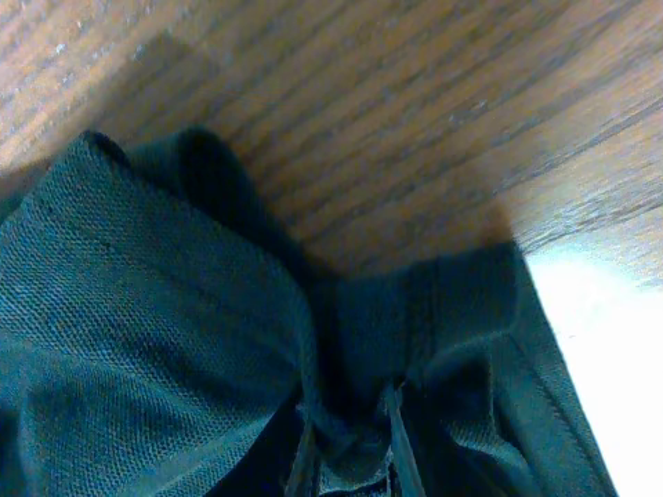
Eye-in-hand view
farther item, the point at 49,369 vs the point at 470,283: the point at 49,369
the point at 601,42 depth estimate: 71 mm
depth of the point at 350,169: 88 mm
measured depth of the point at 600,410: 99 mm
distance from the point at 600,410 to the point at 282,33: 105 mm
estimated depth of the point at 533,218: 85 mm
